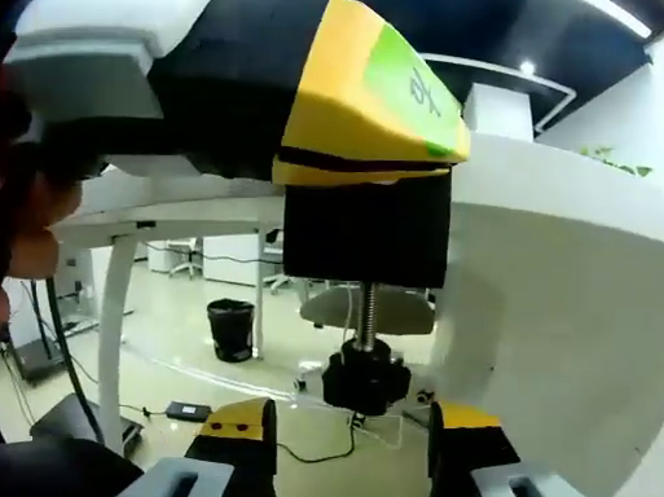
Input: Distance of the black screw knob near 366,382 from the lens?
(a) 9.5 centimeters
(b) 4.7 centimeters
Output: (a) 9.5 centimeters
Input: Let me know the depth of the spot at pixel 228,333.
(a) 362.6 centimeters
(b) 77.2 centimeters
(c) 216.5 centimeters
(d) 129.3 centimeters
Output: (d) 129.3 centimeters
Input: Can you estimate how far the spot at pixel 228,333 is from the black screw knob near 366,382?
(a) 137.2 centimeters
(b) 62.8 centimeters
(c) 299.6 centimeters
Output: (a) 137.2 centimeters
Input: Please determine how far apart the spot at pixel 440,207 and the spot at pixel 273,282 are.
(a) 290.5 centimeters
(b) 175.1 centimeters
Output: (a) 290.5 centimeters
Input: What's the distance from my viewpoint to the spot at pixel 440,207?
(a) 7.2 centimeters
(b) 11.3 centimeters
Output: (a) 7.2 centimeters
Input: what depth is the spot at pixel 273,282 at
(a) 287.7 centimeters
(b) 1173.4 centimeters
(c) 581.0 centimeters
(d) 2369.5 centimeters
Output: (a) 287.7 centimeters
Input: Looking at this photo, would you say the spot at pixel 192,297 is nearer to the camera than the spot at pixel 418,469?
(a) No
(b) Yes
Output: (a) No
